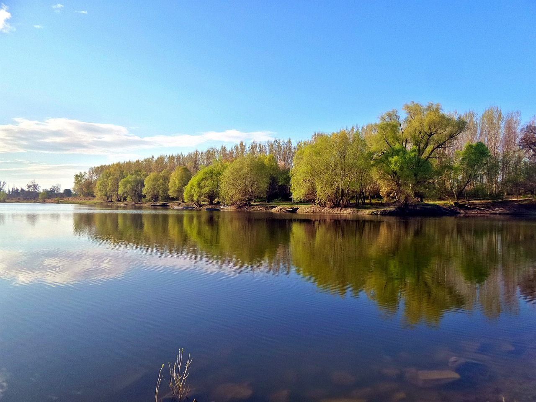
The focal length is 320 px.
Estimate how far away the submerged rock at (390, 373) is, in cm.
586.7
